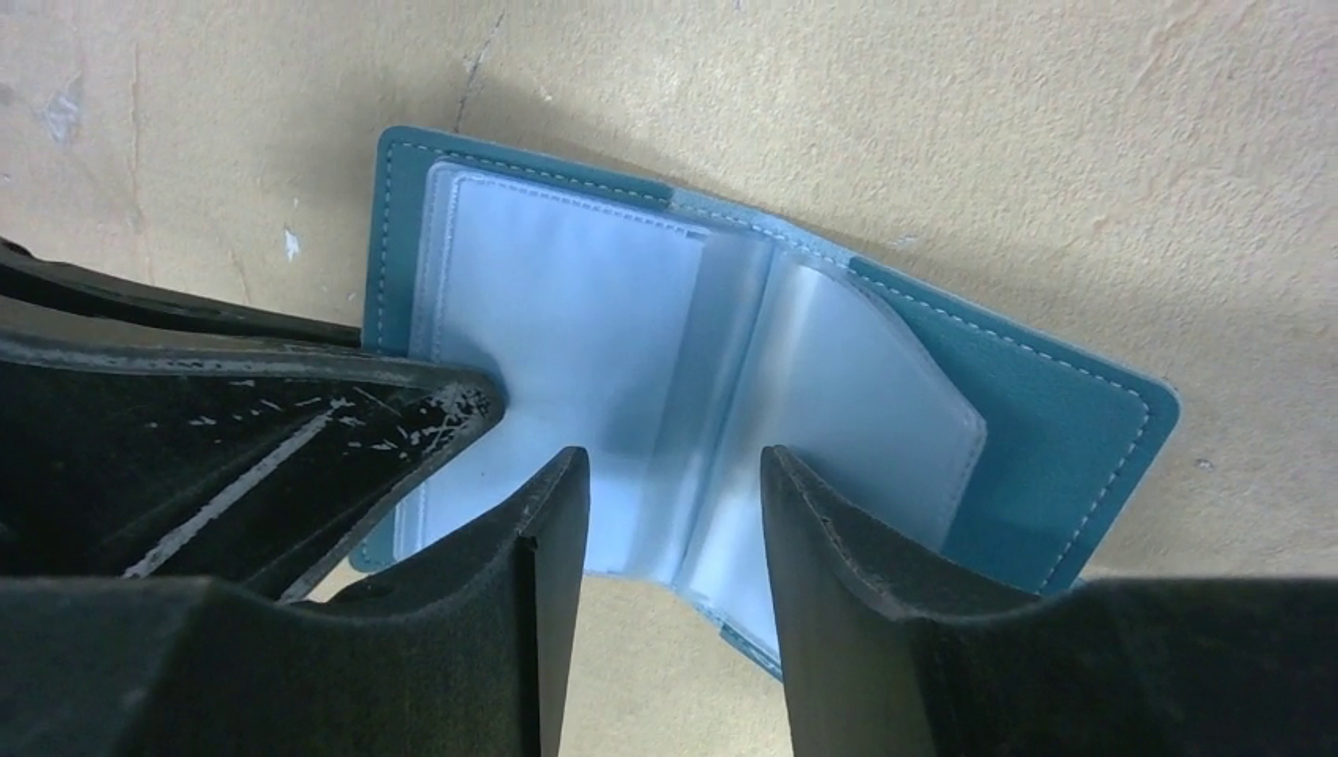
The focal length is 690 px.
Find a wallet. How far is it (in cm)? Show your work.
Position in the image: (690, 338)
Edges: (364, 338), (1109, 527)
Span in pixels = √((1109 - 364)² + (527 - 338)²) = 769 px
Physical span ≈ 15.5 cm
Distance from the camera = focal length × physical span / span in pixels = 690 × 15.5 / 769 = 13.9 cm
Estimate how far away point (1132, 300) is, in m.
0.124
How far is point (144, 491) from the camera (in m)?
0.111
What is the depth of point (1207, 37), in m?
0.107
